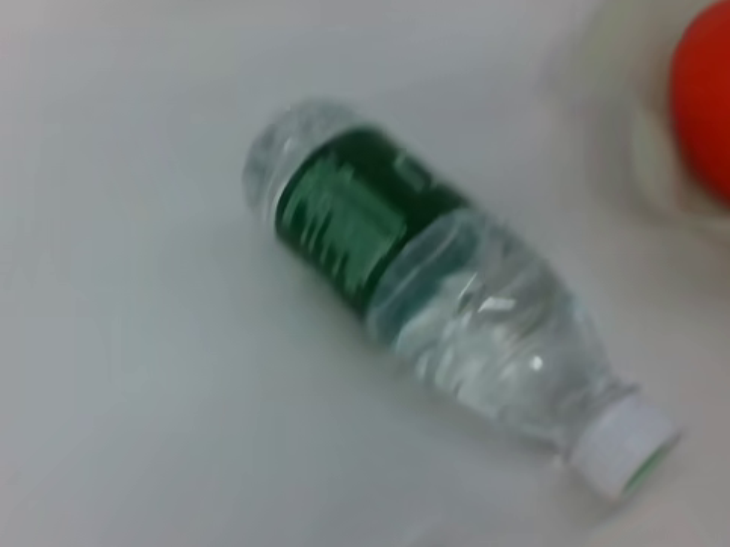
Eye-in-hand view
How wide should I open the fingers to get around the bottle?
a) 4.5 in
b) 2.2 in
c) 9.1 in
d) 1.1 in
=> b)
Give me a length estimate for the bottle.
a) 7.0 in
b) 3.8 in
=> a)
Find the depth of the bottle.
a) 11.6 in
b) 42.4 in
c) 6.1 in
d) 22.2 in
=> a)
